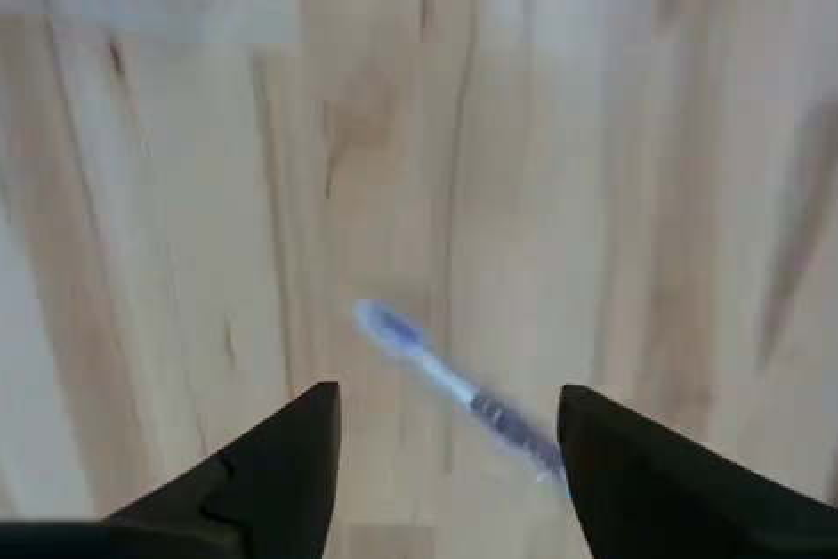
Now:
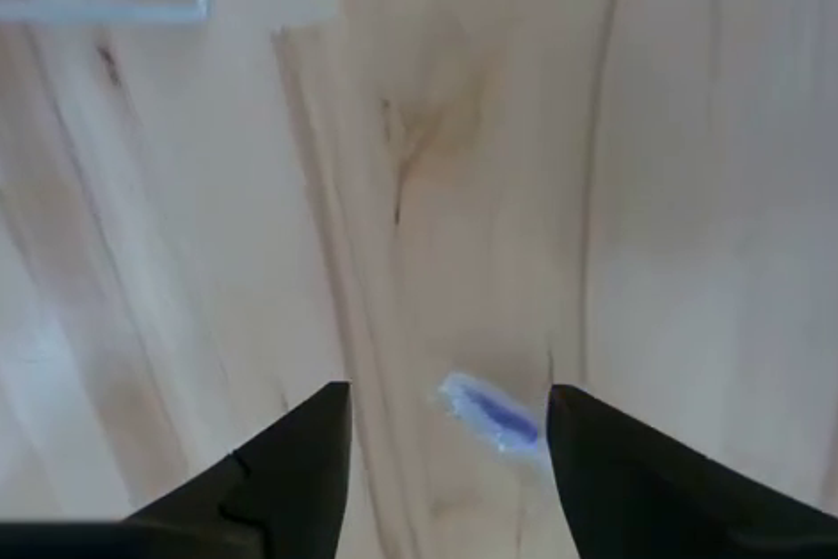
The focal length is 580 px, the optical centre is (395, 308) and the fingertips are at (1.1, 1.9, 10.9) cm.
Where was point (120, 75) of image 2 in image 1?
[124, 69]
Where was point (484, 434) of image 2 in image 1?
[380, 341]
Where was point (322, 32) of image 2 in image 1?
[285, 53]
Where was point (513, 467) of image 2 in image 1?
[400, 366]
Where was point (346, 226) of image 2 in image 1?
[289, 195]
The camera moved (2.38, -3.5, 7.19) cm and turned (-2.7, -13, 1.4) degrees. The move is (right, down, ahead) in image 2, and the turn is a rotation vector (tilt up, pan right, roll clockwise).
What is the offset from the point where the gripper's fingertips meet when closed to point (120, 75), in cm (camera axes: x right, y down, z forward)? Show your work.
Match in image 1: (124, 69)
Lens distortion: small
Corrected for the turn = (124, 69) rotated by (2.7, 13, -1.4) degrees = (262, 61)
Shift in x = 262 - 120 = 142 px
Pixels from centre = 262 - 395 = -133 px
Depth = (focal length × move right - pixels from centre × move ahead) / shift = (580 × 2.38 - (-133) × 7.19) / 142 = (1380.4 - (-956.27)) / 142 = 2336.67 / 142 = 16.5 cm
Right of the camera = (x - centre x) × depth / focal length = (120 - 395) × 16.5 / 580 = -7.8 cm
Down from the camera = (y - centre y) × depth / focal length = (75 - 308) × 16.5 / 580 = -6.6 cm
Offset = (right, down, depth) - fingertips = (-7.8, -6.6, 16.5) - (1.1, 1.9, 10.9) = (-8.9, -8.5, 5.6) cm
Between the fingers? no
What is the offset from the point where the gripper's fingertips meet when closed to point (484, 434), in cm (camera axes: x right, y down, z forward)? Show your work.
Match in image 1: (380, 341)
Lens distortion: small
Corrected for the turn = (380, 341) rotated by (2.7, 13, -1.4) degrees = (514, 313)
Shift in y = 313 - 434 = -121 px
Pixels from centre = 313 - 308 = 5 px
Depth = (focal length × move down - pixels from centre × move ahead) / shift = (580 × (-3.5) - 5 × 7.19) / (-121) = (-2030 - 35.95) / (-121) = -2065.95 / (-121) = 17.1 cm
Right of the camera = (x - centre x) × depth / focal length = (484 - 395) × 17.1 / 580 = 2.6 cm
Down from the camera = (y - centre y) × depth / focal length = (434 - 308) × 17.1 / 580 = 3.7 cm
Offset = (right, down, depth) - fingertips = (2.6, 3.7, 17.1) - (1.1, 1.9, 10.9) = (1.5, 1.8, 6.2) cm
Between the fingers? no
